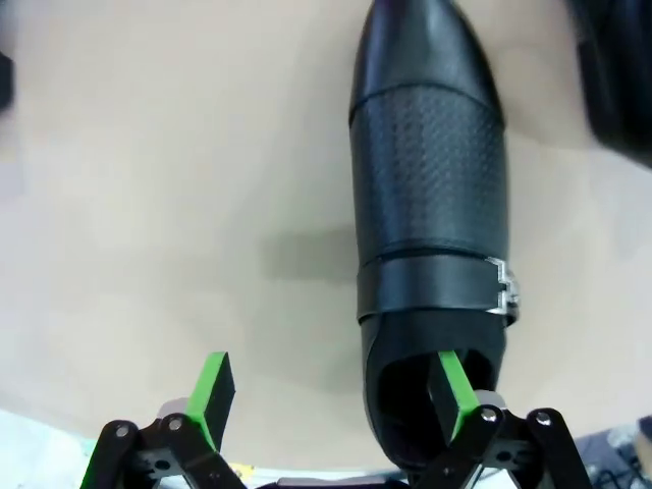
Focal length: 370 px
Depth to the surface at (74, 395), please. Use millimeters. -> 311 millimeters.
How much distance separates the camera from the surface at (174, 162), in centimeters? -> 21.6 centimeters.
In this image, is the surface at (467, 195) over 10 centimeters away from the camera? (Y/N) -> Y.
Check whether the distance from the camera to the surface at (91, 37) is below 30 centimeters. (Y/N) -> Y.
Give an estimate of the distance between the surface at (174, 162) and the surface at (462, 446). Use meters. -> 0.215 meters.
